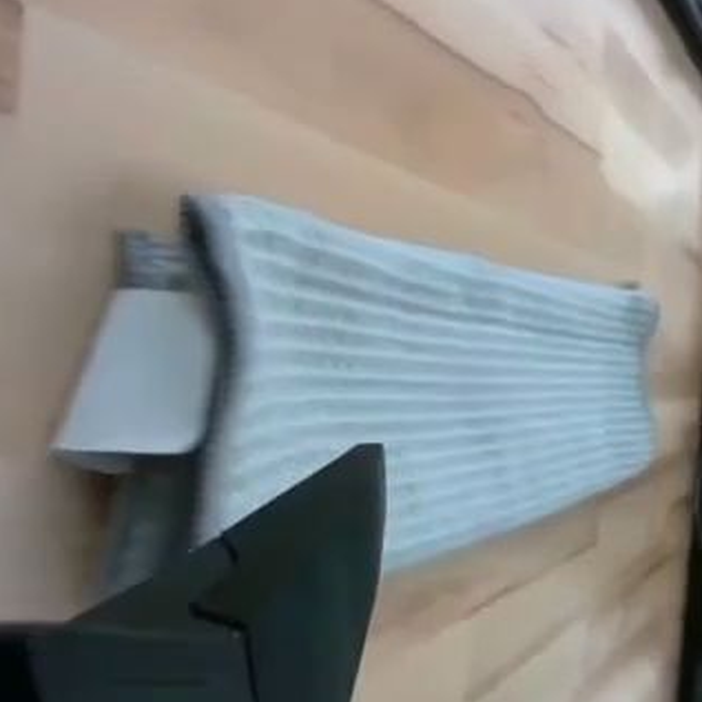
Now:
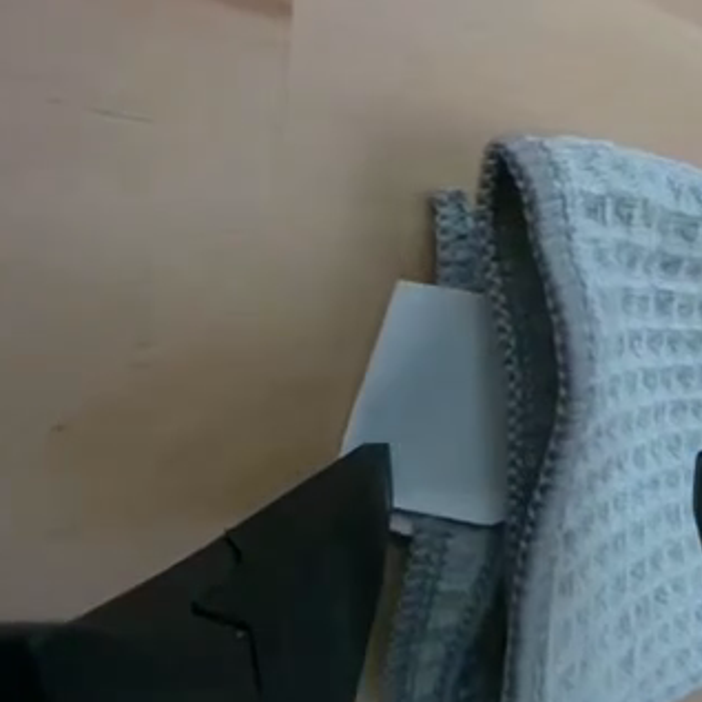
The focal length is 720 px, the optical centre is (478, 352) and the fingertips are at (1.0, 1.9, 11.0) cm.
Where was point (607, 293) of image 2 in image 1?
[260, 294]
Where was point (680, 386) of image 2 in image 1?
[316, 366]
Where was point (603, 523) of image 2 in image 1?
[262, 451]
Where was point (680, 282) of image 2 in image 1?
[310, 292]
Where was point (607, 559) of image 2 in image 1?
[260, 468]
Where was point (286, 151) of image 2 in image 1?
[13, 197]
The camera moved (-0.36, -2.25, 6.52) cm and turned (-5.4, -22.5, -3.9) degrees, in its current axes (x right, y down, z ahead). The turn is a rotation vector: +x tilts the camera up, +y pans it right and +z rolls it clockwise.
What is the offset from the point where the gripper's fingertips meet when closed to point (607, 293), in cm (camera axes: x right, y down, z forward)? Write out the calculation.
Match in image 1: (260, 294)
Lens distortion: small
Without the rotation = (260, 294) rotated by (5.4, 22.5, 3.9) degrees = (555, 223)
Parallax in y = 223 − 293 = -70 px
Pixels from centre = 223 − 352 = -129 px
Depth = (focal length × move down − pixels from centre × move ahead) ÷ parallax = (720 × (-2.25) − (-129) × 6.52) ÷ (-70) = (-1620 − (-841.08)) ÷ (-70) = -778.92 ÷ (-70) = 11.1 cm
Right of the camera = (x − centre x) × depth ÷ focal length = (607 − 478) × 11.1 ÷ 720 = 2.0 cm
Down from the camera = (y − centre y) × depth ÷ focal length = (293 − 352) × 11.1 ÷ 720 = -0.9 cm
Offset = (right, down, depth) − fingertips = (2.0, -0.9, 11.1) − (1.0, 1.9, 11.0) = (1.0, -2.8, 0.1) cm
If I closed now, would that point be between the fingertips? no
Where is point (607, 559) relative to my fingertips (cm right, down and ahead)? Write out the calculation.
Match in image 1: (260, 468)
Lens distortion: small
Without the rotation = (260, 468) rotated by (5.4, 22.5, 3.9) degrees = (545, 390)
Parallax in y = 390 − 559 = -169 px
Pixels from centre = 390 − 352 = 38 px
Depth = (focal length × move down − pixels from centre × move ahead) ÷ parallax = (720 × (-2.25) − 38 × 6.52) ÷ (-169) = (-1620 − 247.76) ÷ (-169) = -1867.76 ÷ (-169) = 11.1 cm
Right of the camera = (x − centre x) × depth ÷ focal length = (607 − 478) × 11.1 ÷ 720 = 2.0 cm
Down from the camera = (y − centre y) × depth ÷ focal length = (559 − 352) × 11.1 ÷ 720 = 3.2 cm
Offset = (right, down, depth) − fingertips = (2.0, 3.2, 11.1) − (1.0, 1.9, 11.0) = (1.0, 1.3, 0.1) cm
If I closed now, would that point be between the fingertips? maybe
